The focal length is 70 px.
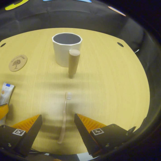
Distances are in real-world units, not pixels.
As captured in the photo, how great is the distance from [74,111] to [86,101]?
0.050 m

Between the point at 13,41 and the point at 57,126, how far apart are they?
0.586 meters

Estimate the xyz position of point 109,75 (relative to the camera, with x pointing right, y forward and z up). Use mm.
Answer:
(115, 264, 24)

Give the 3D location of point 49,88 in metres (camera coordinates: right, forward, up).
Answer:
(-0.093, 0.201, -0.027)

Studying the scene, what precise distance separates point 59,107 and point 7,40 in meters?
0.672

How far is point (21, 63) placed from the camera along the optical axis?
0.685 feet

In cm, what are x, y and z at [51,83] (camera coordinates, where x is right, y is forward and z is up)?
(-8.9, 20.8, -1.1)

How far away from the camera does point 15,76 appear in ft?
0.609

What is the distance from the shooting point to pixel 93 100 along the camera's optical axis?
21.3 centimetres

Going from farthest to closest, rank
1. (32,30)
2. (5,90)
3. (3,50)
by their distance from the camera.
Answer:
(32,30) > (3,50) > (5,90)

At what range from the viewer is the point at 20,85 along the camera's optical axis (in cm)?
18.1

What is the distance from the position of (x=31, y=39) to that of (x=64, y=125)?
1.628 ft

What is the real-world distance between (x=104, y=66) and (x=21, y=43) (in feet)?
1.491

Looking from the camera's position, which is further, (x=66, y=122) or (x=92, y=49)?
(x=92, y=49)

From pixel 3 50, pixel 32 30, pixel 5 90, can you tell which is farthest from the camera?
pixel 32 30

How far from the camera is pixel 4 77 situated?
16.7 cm

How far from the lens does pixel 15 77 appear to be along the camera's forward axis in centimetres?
18.4

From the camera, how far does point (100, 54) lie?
0.304m

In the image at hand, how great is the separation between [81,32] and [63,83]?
40.4 cm

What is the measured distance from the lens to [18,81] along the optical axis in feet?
0.596

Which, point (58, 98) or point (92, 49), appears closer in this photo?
point (58, 98)

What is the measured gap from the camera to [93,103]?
0.688ft

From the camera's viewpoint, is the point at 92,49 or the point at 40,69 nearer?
the point at 40,69
